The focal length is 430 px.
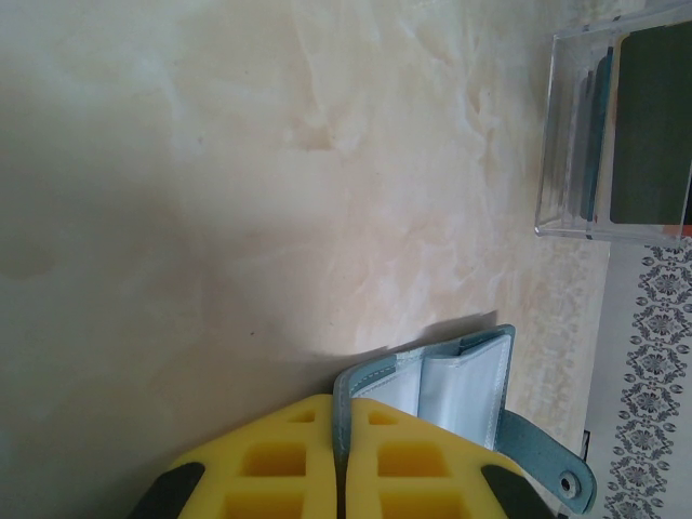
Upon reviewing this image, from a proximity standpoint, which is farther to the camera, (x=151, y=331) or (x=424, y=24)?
(x=424, y=24)

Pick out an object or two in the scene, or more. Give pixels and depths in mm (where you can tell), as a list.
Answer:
- clear stand [562,142]
- patterned wall [660,358]: 607 mm

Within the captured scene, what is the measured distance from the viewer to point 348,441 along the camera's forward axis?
0.234 feet

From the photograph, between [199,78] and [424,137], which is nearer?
[199,78]

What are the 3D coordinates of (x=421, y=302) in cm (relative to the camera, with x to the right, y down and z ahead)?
(2.6, 1.2, 13.4)

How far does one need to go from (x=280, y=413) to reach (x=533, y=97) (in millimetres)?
195

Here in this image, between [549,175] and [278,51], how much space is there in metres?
0.22

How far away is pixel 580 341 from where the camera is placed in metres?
0.44

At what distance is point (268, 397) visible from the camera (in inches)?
3.35

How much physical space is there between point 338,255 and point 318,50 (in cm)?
4.3

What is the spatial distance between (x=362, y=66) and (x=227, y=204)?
1.91 inches

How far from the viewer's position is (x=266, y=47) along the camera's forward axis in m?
0.07

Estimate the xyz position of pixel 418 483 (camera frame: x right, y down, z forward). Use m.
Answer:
(0.011, 0.031, 0.059)

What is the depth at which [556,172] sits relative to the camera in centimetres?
25.7

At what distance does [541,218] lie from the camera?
244 mm

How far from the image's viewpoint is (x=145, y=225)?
0.06m

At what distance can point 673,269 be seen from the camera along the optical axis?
0.59m

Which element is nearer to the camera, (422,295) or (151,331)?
(151,331)
